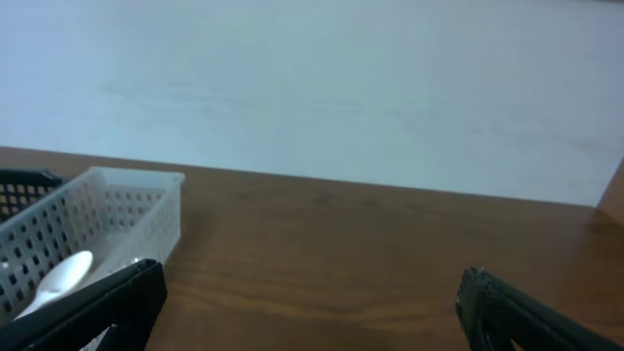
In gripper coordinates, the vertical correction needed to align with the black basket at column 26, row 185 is 10 cm down.
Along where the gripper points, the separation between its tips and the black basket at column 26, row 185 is 26 cm.
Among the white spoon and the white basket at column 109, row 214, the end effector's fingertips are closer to the white spoon.
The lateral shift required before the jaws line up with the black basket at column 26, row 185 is 34 cm left.
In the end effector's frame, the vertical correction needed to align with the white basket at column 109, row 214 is 15 cm down.
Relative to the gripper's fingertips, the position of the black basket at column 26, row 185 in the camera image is higher.
